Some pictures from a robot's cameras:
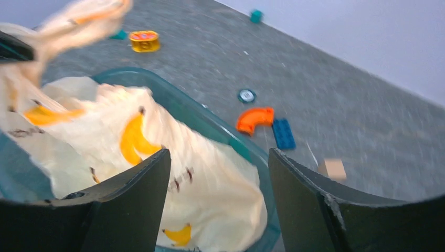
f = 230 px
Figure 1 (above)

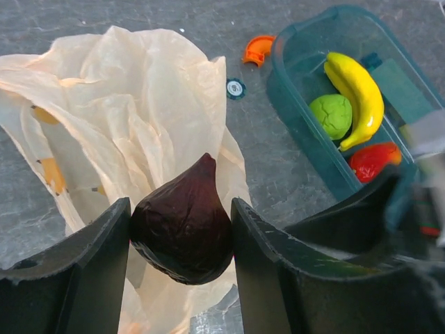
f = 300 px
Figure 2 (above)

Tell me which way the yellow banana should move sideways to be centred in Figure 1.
Right.
